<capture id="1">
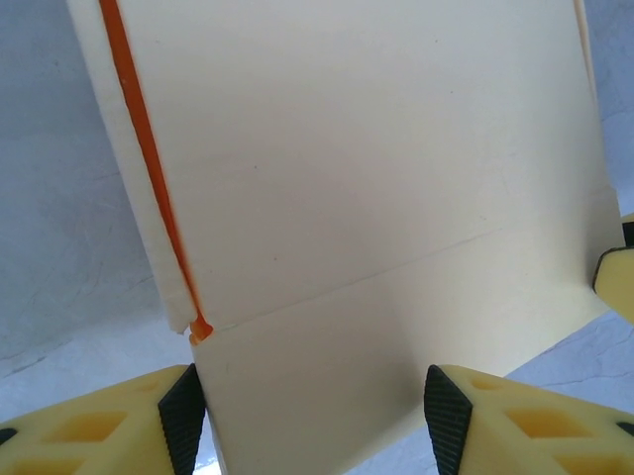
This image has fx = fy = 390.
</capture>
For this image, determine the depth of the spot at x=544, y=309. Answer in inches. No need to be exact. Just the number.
5
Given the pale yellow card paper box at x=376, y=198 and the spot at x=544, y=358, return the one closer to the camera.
pale yellow card paper box at x=376, y=198
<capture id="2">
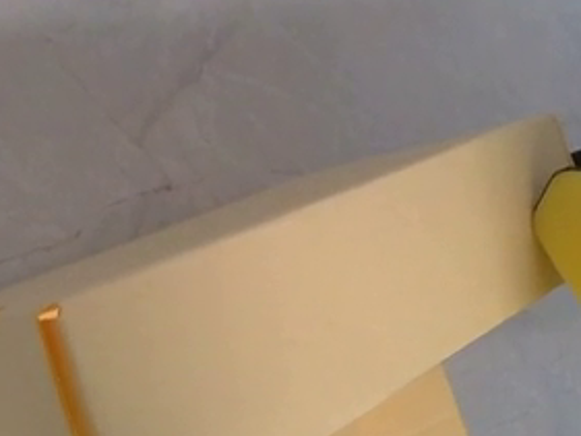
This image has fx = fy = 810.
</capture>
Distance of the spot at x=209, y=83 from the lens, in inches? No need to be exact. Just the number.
11
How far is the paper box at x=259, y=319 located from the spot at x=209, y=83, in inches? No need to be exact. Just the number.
6
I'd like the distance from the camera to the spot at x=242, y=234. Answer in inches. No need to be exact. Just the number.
5
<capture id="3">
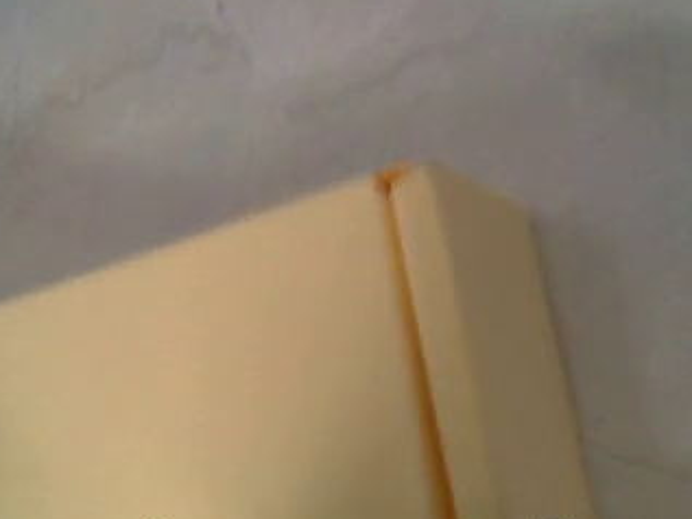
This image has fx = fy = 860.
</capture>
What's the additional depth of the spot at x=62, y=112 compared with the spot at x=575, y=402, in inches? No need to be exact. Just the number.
3
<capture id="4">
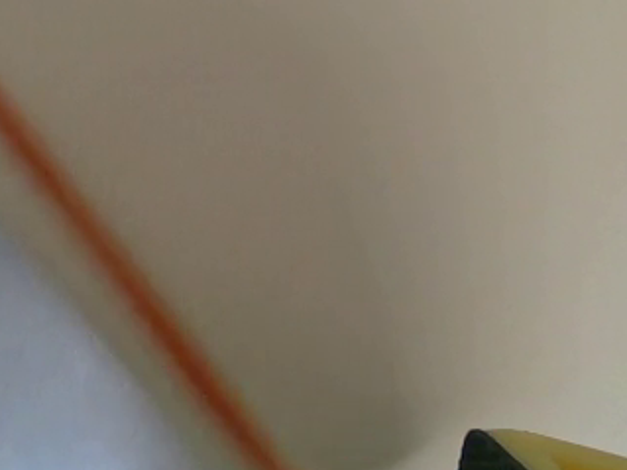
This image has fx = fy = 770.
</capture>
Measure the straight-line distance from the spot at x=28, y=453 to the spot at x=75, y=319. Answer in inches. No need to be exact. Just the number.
1
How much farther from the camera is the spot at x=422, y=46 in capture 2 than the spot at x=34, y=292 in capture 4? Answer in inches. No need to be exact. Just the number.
9
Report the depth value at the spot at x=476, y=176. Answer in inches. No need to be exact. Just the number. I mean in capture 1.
4
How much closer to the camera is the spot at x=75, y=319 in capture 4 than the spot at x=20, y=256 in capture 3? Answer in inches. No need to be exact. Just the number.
3
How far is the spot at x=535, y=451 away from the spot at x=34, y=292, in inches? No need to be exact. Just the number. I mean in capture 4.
3
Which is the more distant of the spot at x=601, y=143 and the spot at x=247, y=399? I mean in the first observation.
spot at x=601, y=143
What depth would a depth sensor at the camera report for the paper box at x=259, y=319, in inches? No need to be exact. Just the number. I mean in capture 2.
5
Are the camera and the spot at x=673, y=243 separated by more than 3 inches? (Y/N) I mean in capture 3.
Y
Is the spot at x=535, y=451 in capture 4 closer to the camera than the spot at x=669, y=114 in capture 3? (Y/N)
Y
